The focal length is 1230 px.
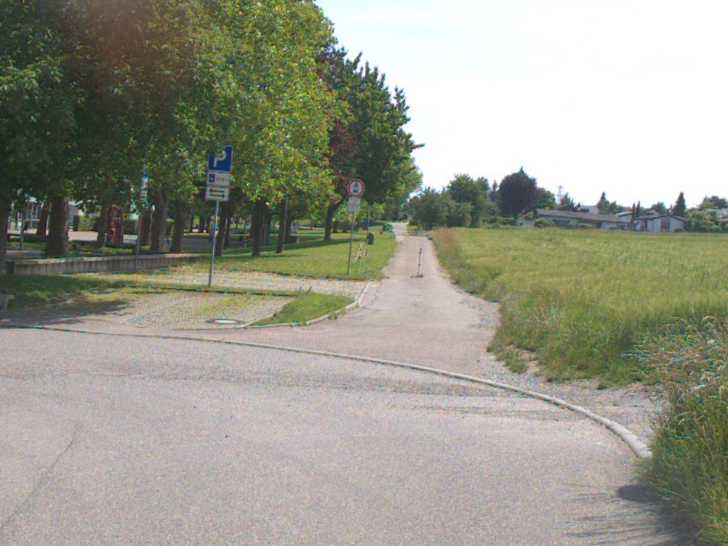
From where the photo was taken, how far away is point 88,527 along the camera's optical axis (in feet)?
22.5

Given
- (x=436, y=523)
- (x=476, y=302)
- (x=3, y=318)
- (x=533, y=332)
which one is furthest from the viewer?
(x=476, y=302)

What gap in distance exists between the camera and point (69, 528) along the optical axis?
22.3ft

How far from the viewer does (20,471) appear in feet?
27.9

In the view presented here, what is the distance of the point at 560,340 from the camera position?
55.7 ft

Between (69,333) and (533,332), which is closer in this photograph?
(533,332)

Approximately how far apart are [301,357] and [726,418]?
1129cm

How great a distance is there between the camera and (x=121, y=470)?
8.70 m

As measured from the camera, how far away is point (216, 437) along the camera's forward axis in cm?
1013

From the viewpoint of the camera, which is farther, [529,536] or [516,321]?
[516,321]

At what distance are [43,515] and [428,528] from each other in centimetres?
221

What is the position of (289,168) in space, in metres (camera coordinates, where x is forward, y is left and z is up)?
(50.04, 3.03, 4.05)

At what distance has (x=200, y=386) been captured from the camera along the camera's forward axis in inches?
550

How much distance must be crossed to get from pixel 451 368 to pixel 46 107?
10413mm

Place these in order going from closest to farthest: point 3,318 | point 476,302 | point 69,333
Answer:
point 69,333 < point 3,318 < point 476,302

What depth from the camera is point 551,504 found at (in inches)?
299

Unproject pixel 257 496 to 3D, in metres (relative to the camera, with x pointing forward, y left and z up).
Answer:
(7.69, 0.66, -1.32)

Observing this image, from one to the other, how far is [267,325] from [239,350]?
4.93 m

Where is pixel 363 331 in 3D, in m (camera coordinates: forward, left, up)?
(23.18, 0.02, -1.04)

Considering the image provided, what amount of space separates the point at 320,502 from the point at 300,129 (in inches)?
1694

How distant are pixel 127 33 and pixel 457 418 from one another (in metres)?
15.1

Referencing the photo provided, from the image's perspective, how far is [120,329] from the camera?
2261 cm
